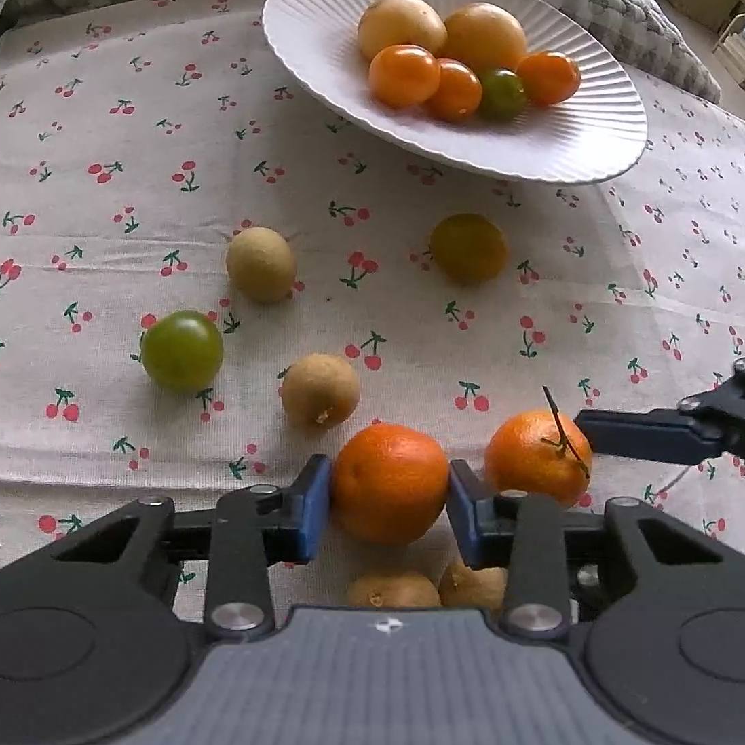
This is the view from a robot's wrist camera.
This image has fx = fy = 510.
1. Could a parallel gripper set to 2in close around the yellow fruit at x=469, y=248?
Yes
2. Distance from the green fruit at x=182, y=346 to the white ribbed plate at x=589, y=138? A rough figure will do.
Roughly 8in
